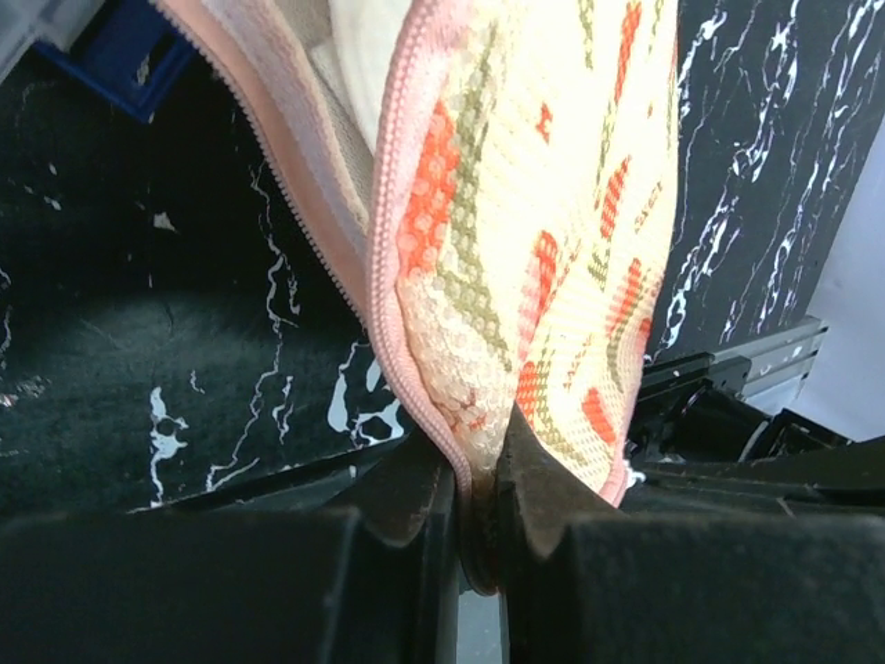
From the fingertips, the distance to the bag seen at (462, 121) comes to 7.6 cm.
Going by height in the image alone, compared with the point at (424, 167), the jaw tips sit lower.
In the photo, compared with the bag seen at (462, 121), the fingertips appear lower.
